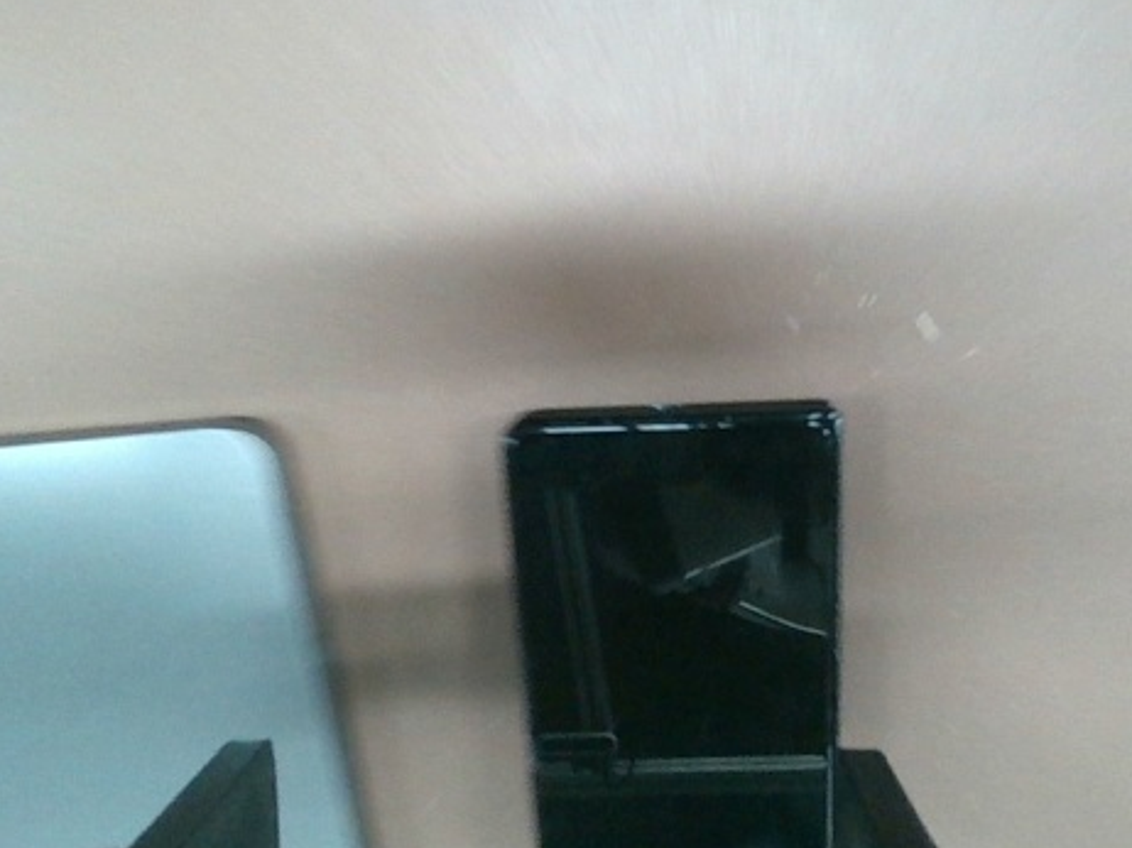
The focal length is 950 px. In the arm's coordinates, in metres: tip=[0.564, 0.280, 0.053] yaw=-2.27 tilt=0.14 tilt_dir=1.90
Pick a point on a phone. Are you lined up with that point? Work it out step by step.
Phone: at (684, 643)
Spot straight below the gripper: (588, 667)
Error right in the picture ≈ 0.020 m
Error up in the picture ≈ 0.006 m
Picture right, in the arm's axes = (cos(yaw), sin(yaw)) = (cos(-2.27), sin(-2.27)) = (-0.644, -0.765)
Picture up, in the arm's axes = (-sin(yaw), cos(yaw)) = (0.765, -0.644)
Move = error right × picture right + error up × picture up = 0.020 × (-0.644, -0.765) + 0.006 × (0.765, -0.644) = (-0.008, -0.019) m
Goal = tip + move = (0.564, 0.280) + (-0.008, -0.019) = (0.556, 0.261) m
Length of the move = √((-0.008)² + (-0.019)²) = 0.021 m
Lined up (within 0.02 m)? 0.021 ≥ 0.02, so no
